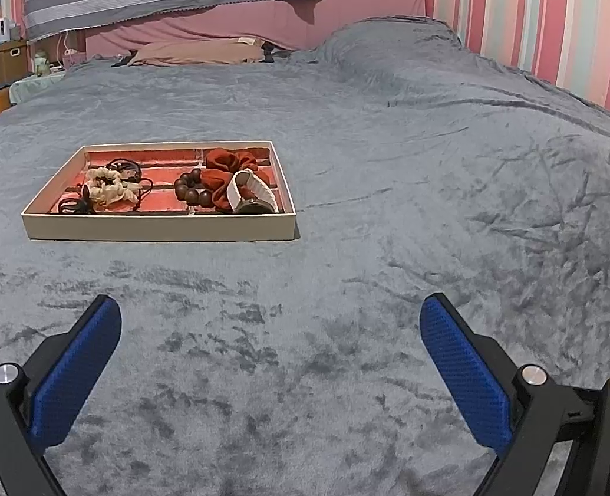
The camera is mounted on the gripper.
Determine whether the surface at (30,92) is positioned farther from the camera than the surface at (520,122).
Yes.
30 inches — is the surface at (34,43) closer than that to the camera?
No.
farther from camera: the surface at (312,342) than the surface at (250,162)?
No.
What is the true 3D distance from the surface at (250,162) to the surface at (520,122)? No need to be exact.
Estimated: 19 inches.
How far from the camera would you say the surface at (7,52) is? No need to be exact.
About 57 inches.
